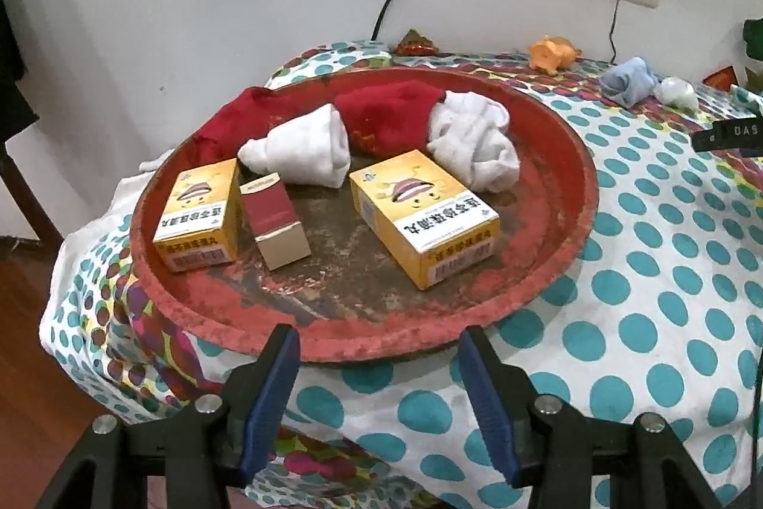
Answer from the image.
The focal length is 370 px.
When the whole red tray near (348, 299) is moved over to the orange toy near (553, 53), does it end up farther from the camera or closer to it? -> farther
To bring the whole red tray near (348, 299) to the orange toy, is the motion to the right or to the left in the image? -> right
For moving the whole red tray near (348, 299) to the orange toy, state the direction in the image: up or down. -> up
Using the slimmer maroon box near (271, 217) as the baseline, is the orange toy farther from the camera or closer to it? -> farther
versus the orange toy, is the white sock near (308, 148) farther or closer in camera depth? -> closer
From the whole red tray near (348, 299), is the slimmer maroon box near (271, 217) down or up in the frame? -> up
